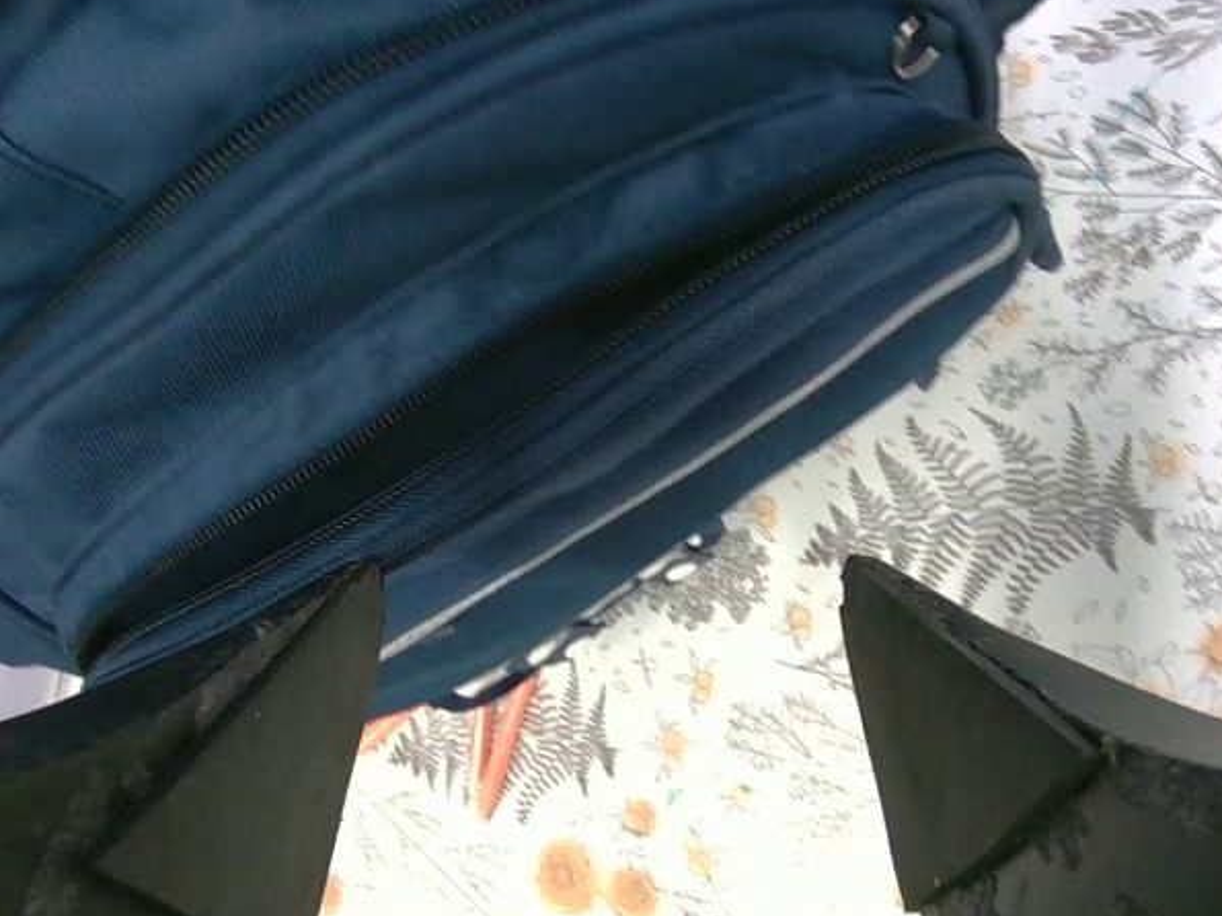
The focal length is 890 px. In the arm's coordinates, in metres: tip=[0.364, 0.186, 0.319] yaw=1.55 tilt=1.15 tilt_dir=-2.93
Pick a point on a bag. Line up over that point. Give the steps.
Bag: pixel (397, 265)
Spot straight below the gripper: (922, 637)
Offset right in the image ≈ -0.029 m
Offset up in the image ≈ 0.054 m
Image right, in the arm's axes = (cos(yaw), sin(yaw)) = (cos(1.55), sin(1.55)) = (0.021, 1.000)
Image up, in the arm's axes = (-sin(yaw), cos(yaw)) = (-1.000, 0.021)
Move = offset right · image right + offset up · image up = -0.029 · (0.021, 1.000) + 0.054 · (-1.000, 0.021) = (-0.055, -0.028) m
Goal = tip + move = (0.364, 0.186) + (-0.055, -0.028) = (0.309, 0.158) m
Length of the move = √((-0.055)² + (-0.028)²) = 0.062 m
Lined up already (within 0.02 m)? 0.062 ≥ 0.02, so no
